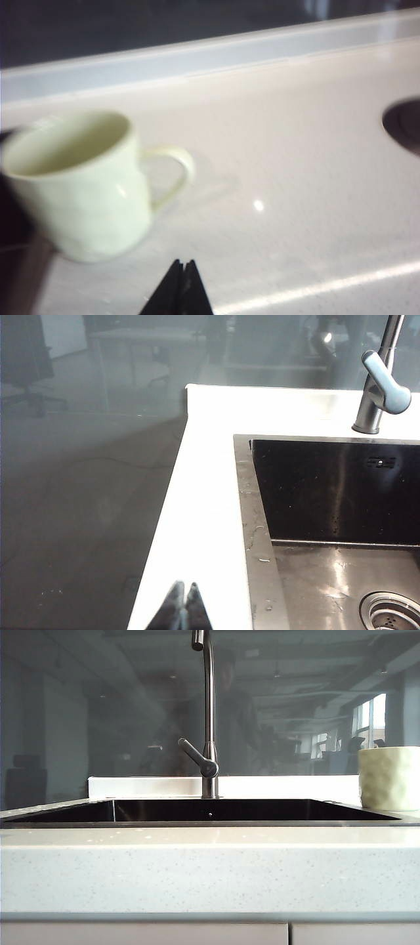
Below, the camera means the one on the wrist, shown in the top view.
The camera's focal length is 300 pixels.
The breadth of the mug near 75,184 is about 3.4 in.
